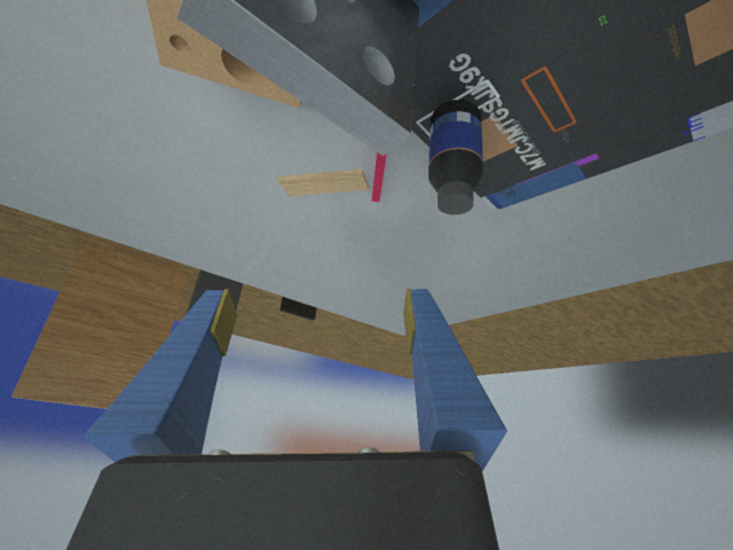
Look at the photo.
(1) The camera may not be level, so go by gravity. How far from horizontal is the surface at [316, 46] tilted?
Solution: 90 deg
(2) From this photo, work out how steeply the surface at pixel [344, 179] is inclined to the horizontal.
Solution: 2 deg
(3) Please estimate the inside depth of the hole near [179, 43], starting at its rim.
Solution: 0.6 centimeters
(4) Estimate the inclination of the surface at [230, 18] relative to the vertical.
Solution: 90 deg
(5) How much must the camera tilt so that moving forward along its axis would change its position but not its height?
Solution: 24 deg
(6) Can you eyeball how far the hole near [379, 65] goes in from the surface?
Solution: 0.4 centimeters
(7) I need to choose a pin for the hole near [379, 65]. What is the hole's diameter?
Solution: 2.4 centimeters
